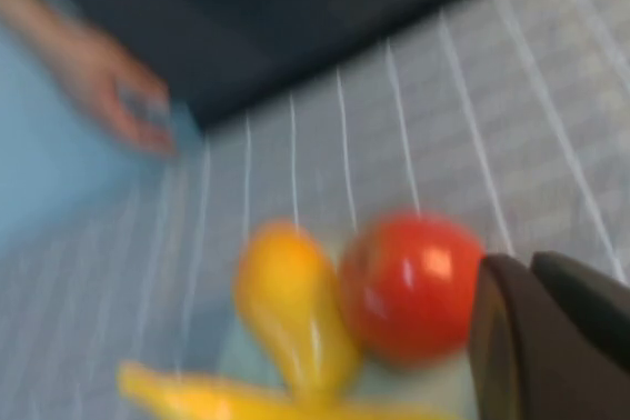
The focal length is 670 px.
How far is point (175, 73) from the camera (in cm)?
60.2
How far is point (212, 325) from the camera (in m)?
0.496
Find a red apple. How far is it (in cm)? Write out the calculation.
Position in the image: (409, 270)
Edge pixels: (392, 362), (419, 214)
Apparent size = sqrt((419 - 392)^2 + (362 - 214)^2) = 150 px
Actual size ≈ 7.6 cm
Depth = focal length * actual size / apparent size = 670 * 7.6 / 150 = 33.9 cm
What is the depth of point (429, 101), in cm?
51.9
